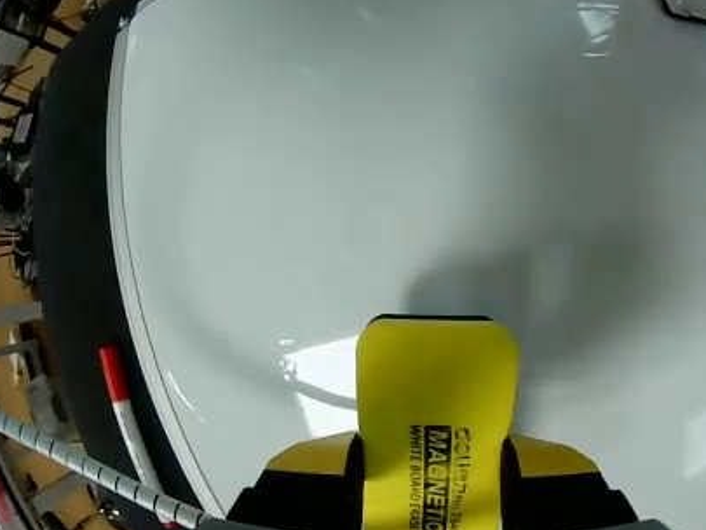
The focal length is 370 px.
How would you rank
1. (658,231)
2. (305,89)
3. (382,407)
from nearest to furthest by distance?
(382,407)
(658,231)
(305,89)

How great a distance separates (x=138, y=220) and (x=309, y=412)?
152 mm

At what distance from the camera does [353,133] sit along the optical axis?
163 mm

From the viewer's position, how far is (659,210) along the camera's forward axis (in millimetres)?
124

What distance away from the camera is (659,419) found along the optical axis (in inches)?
4.86

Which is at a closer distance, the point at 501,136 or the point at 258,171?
the point at 501,136

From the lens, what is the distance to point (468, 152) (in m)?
0.149

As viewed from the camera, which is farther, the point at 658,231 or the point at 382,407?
the point at 658,231

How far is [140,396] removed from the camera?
21.2cm

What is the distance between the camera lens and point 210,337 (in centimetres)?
18.6

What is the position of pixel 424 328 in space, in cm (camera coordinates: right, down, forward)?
(1.8, 1.7, 9.4)

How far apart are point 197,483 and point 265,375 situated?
0.356 ft

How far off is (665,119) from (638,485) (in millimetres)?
197

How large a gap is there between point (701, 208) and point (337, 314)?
0.188 m

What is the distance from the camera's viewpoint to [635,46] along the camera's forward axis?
4.85 inches

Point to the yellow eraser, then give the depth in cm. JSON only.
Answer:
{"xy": [440, 379], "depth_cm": 9.2}

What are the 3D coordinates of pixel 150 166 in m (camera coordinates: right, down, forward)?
(-0.128, -0.060, 0.198)

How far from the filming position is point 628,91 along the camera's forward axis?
4.98 inches
